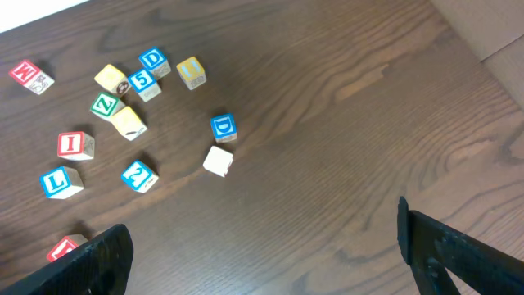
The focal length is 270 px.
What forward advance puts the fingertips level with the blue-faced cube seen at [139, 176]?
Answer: 22.3 centimetres
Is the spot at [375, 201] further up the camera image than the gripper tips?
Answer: yes
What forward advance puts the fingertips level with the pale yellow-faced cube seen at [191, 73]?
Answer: 32.7 centimetres
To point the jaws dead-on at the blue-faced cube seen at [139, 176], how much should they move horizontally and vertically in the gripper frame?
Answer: left by 15.7 centimetres, down by 10.7 centimetres
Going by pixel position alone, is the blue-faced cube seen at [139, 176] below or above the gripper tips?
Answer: above
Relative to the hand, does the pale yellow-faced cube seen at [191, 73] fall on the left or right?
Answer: left
